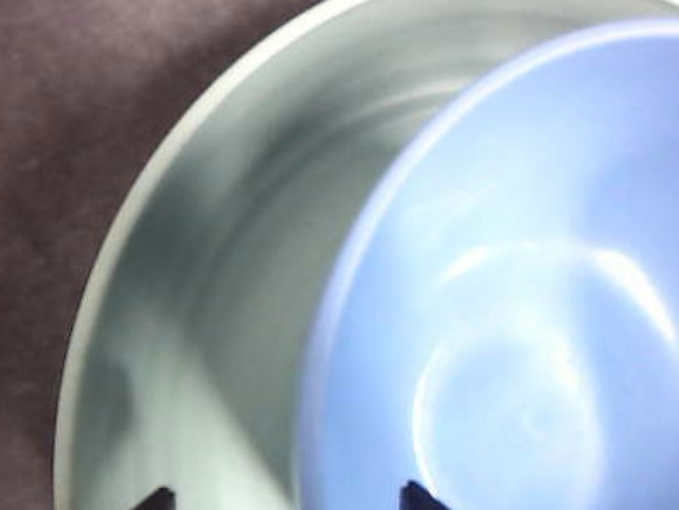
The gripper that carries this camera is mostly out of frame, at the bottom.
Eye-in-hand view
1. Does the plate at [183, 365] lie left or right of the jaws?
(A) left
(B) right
A
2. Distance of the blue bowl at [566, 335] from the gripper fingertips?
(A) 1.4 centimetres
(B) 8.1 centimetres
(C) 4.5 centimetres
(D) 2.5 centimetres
B
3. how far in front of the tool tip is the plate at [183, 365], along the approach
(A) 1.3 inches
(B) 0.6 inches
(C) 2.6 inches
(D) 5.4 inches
A
